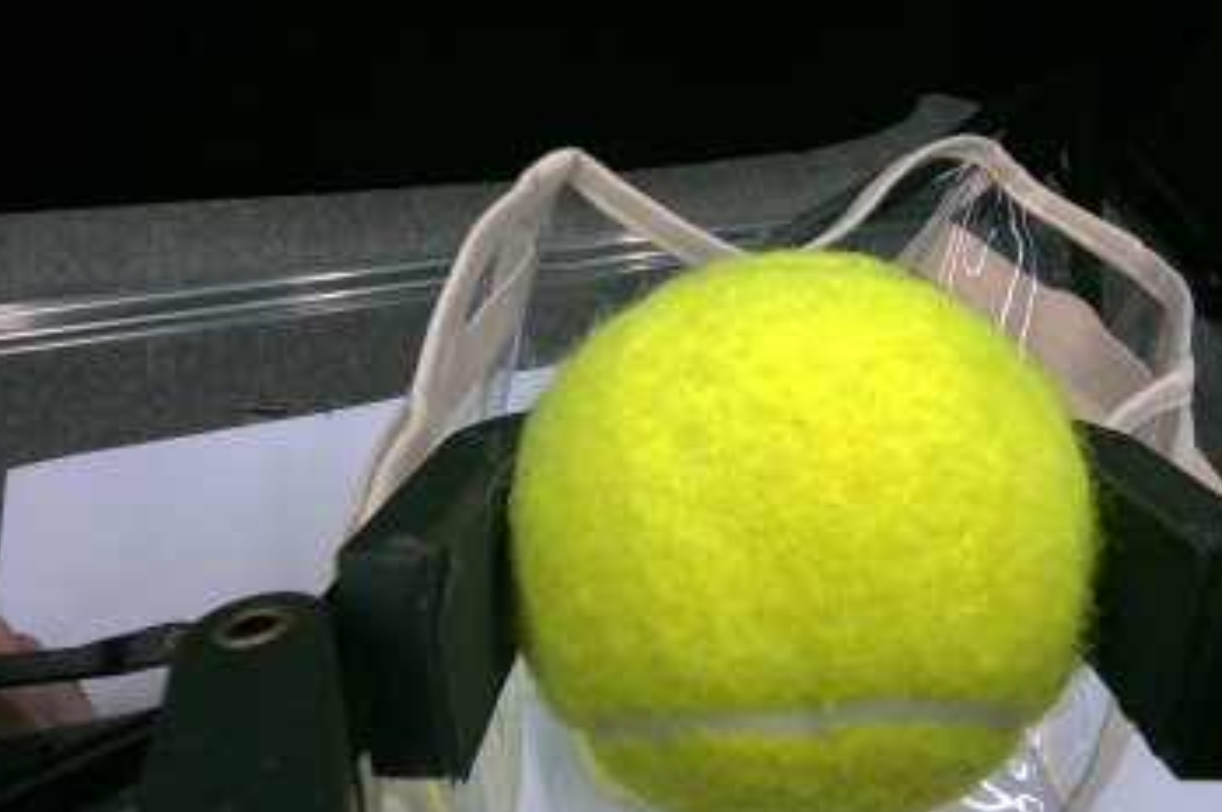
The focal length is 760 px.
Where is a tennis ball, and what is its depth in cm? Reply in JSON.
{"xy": [800, 495], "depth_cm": 6.7}
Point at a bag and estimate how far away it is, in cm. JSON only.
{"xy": [1045, 288], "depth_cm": 31.9}
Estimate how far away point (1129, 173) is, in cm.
140.1
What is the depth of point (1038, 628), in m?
0.072
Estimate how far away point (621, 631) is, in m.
0.071
